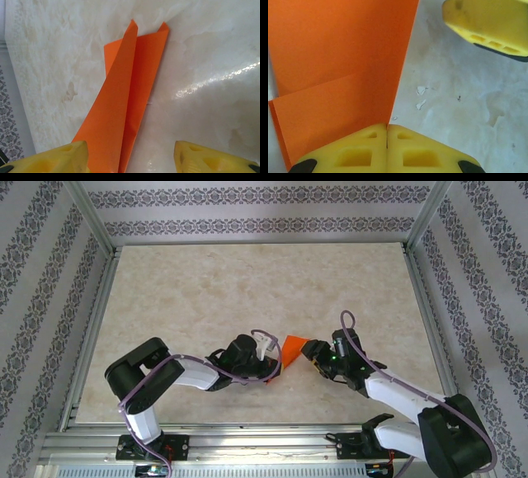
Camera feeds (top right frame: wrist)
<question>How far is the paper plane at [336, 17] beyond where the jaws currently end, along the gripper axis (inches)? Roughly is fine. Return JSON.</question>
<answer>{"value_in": 2}</answer>
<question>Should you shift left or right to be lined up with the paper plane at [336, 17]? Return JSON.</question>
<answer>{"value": "left"}</answer>
